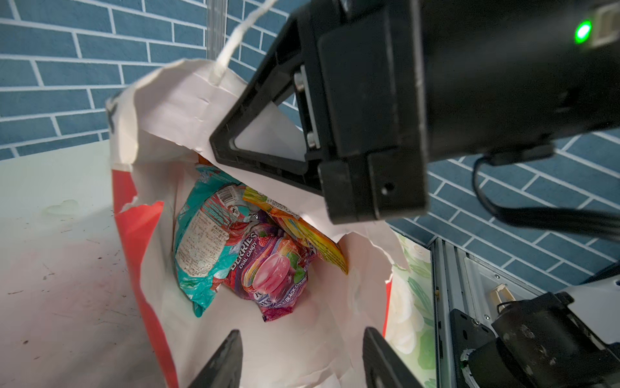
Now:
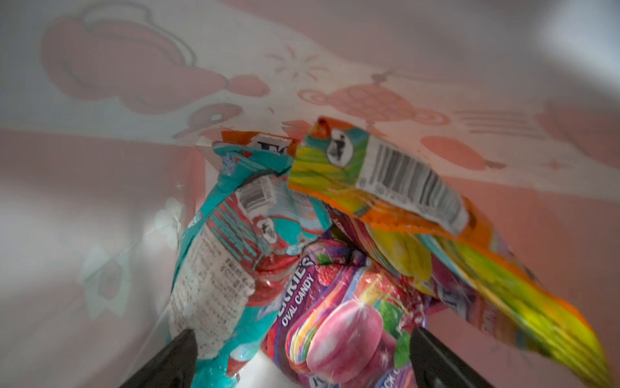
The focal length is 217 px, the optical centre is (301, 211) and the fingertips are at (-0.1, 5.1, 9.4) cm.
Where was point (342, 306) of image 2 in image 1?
[270, 256]
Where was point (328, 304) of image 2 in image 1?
[264, 255]
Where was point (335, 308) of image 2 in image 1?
[267, 257]
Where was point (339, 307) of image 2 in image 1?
[269, 256]
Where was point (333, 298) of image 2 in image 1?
[266, 252]
